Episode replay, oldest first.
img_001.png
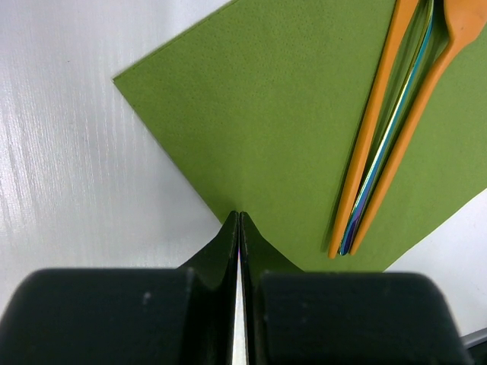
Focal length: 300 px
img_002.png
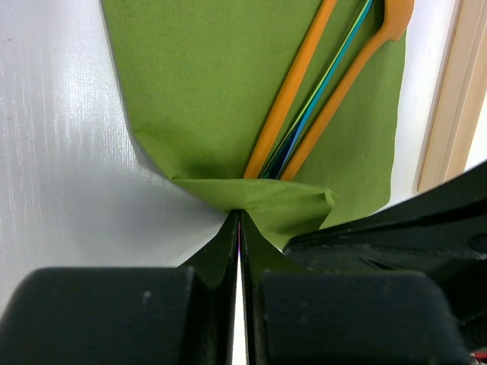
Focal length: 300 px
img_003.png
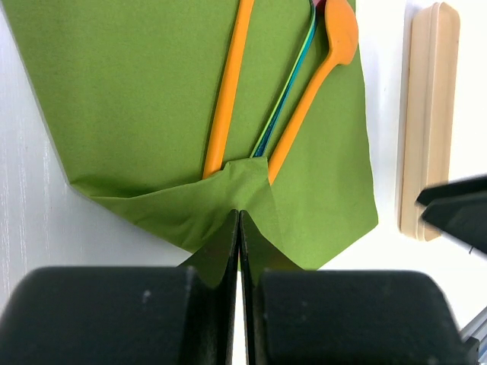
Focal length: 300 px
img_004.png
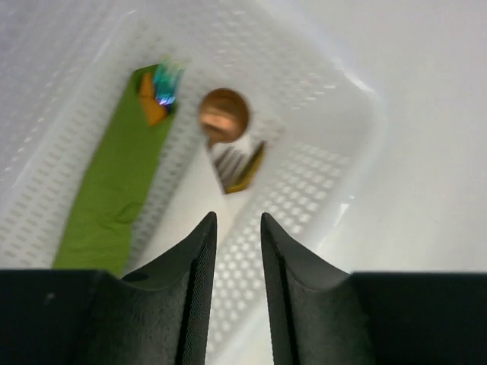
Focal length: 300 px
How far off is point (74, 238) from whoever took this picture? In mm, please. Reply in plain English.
That's 269 mm.
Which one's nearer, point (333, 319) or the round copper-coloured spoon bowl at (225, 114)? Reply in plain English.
Point (333, 319) is closer.
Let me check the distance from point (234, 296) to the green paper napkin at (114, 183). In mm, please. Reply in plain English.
It comes to 154 mm.
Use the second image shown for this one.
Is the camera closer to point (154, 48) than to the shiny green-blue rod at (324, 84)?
Yes
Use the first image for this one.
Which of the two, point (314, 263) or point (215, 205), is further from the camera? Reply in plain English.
It would be point (314, 263).
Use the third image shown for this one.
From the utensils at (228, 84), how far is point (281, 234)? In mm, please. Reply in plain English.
The distance is about 92 mm.
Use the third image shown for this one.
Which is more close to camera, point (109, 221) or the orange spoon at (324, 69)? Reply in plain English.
That would be point (109, 221).
